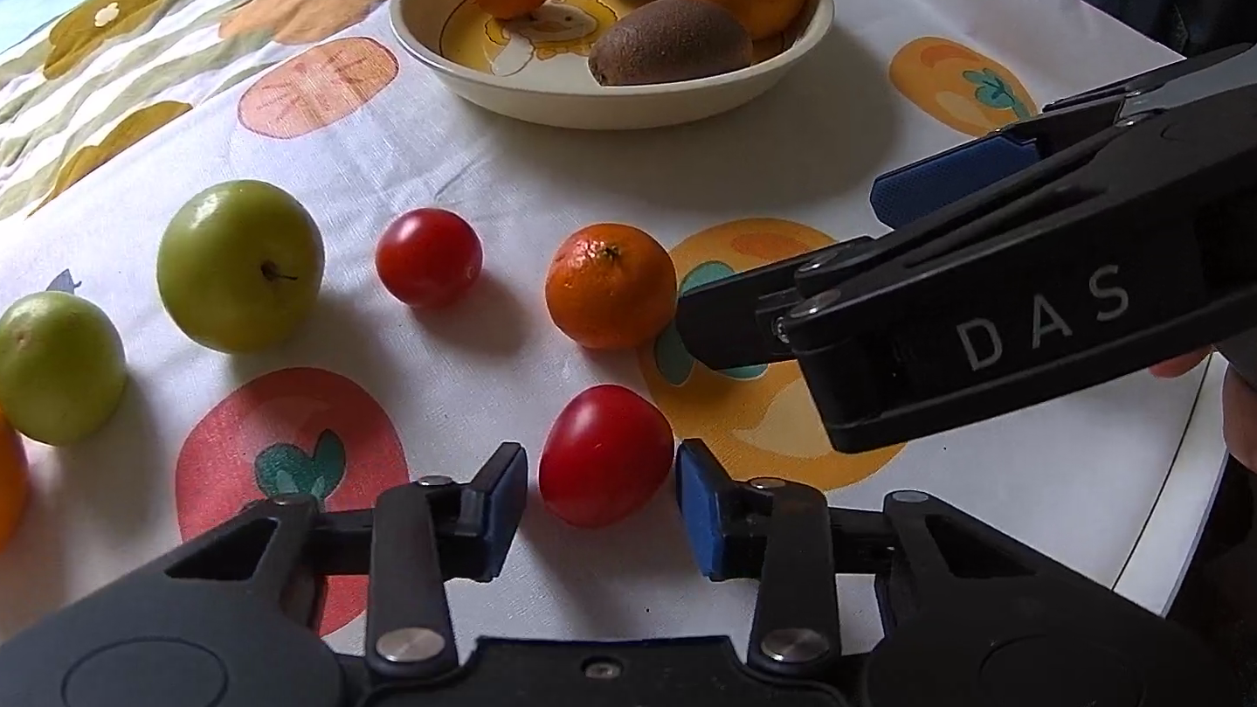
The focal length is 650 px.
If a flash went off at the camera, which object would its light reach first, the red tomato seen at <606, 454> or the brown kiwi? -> the red tomato
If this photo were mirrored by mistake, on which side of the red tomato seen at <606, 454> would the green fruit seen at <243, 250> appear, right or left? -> right
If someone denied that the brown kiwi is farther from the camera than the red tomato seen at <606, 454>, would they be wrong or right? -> wrong
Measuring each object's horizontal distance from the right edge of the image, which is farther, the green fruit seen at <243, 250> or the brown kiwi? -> the green fruit
